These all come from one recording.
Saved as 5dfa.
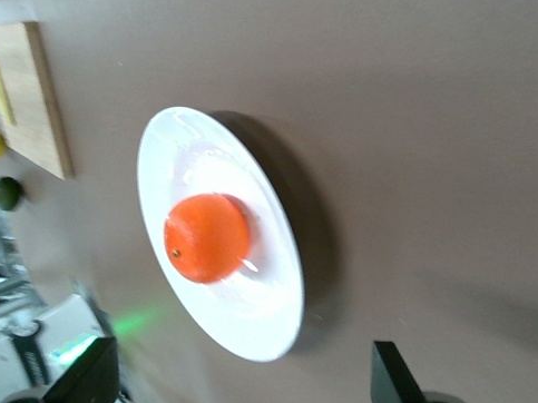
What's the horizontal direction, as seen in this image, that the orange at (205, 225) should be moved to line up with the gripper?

right

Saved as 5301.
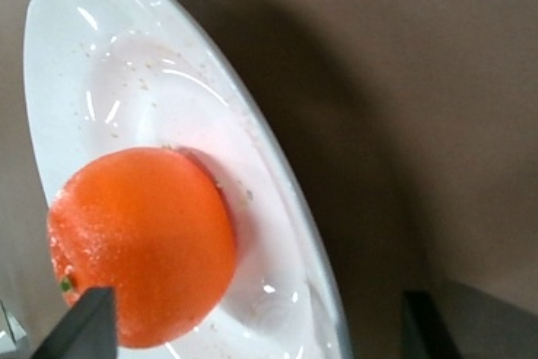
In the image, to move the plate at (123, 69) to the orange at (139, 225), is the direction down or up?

down

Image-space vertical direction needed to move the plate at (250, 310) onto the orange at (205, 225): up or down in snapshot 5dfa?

up

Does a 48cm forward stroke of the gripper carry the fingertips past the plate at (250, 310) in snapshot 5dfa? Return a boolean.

true

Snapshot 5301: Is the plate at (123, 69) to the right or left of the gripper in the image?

left

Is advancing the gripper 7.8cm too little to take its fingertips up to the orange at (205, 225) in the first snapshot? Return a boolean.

true

